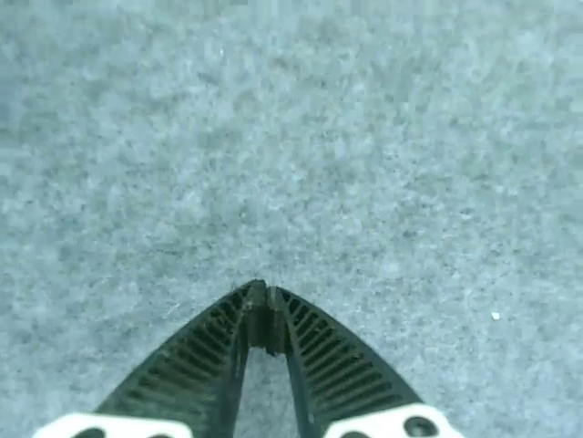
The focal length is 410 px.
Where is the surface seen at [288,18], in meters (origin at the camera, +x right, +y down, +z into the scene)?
(-0.004, -0.063, 0.129)

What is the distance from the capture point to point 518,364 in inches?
5.17

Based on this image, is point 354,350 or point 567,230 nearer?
point 354,350

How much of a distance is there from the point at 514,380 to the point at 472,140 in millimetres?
77

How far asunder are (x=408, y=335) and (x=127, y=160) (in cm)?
10.3

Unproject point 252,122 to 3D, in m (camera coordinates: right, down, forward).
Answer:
(-0.015, -0.030, 0.128)

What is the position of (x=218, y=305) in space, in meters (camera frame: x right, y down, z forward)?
(-0.022, 0.022, 0.108)

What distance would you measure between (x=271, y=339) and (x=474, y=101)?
0.096 meters

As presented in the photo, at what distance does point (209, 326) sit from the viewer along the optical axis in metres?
0.102

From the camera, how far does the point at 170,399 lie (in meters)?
0.081

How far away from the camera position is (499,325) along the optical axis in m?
0.132

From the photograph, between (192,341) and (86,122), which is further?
(86,122)

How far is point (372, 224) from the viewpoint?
13.0cm

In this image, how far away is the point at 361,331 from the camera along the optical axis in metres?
0.130

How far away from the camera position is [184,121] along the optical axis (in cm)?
12.7

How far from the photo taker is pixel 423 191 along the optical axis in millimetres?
130

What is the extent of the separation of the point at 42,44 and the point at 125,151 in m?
0.042

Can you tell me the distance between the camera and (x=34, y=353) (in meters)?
0.126

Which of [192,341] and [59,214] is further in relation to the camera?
[59,214]

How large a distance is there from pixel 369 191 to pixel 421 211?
1.8cm

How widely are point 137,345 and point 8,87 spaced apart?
89 millimetres
